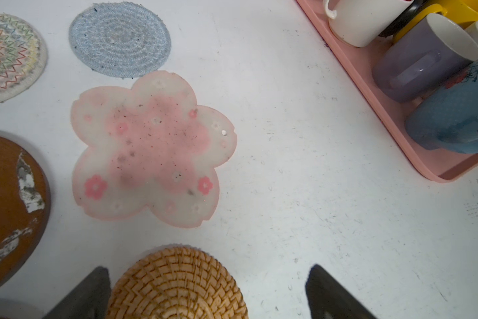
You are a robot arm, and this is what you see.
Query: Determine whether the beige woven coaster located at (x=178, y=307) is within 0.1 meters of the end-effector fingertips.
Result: yes
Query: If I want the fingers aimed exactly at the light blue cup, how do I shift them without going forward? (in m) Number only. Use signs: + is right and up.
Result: (+0.299, +0.003)
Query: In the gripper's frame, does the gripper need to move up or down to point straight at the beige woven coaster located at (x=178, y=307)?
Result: down
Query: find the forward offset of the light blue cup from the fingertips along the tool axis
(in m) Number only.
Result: 0.193
